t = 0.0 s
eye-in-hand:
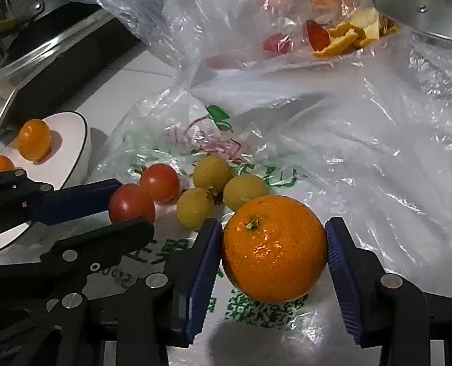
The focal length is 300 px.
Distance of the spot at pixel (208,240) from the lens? 0.109 m
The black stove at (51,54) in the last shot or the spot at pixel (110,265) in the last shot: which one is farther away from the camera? the black stove at (51,54) in the last shot
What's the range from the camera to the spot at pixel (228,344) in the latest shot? 0.138 m
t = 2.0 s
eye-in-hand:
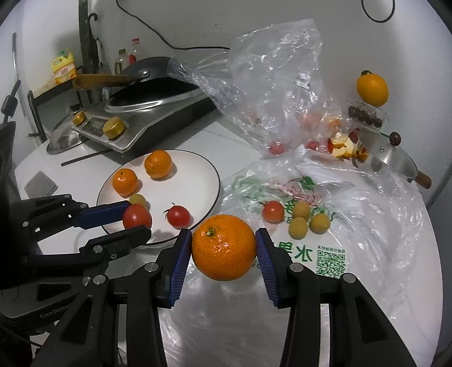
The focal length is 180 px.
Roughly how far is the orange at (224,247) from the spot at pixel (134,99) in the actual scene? 0.386 m
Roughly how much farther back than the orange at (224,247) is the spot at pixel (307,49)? 0.139 m
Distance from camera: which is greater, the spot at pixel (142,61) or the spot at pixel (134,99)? the spot at pixel (142,61)
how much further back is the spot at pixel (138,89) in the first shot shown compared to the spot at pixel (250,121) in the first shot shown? 0.151 m
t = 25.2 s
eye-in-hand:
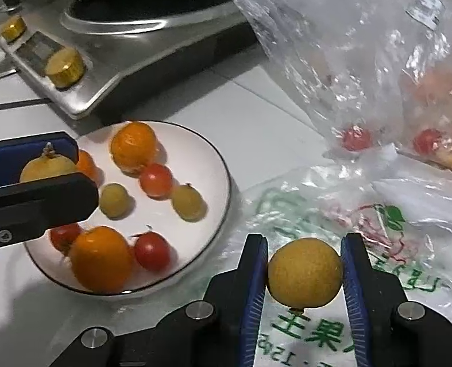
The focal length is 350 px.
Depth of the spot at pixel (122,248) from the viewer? 0.229 m
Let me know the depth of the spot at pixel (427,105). 0.285 m
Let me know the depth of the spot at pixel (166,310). 0.232 m
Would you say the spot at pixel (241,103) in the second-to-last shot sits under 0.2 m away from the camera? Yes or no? no
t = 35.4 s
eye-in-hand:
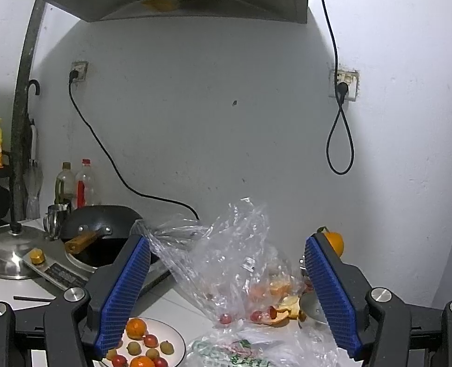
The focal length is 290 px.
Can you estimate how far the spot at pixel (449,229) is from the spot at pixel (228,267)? 0.769 m
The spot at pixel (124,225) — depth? 0.773 m
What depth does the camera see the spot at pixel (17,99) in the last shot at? 1.000 m
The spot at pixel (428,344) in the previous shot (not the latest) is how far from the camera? 0.061 m
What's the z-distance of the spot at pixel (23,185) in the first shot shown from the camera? 0.146 m
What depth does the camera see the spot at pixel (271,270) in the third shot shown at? 0.114 m
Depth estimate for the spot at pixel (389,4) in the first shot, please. 0.206 m
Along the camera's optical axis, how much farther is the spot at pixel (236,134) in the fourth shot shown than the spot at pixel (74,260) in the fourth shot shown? 0.273 m
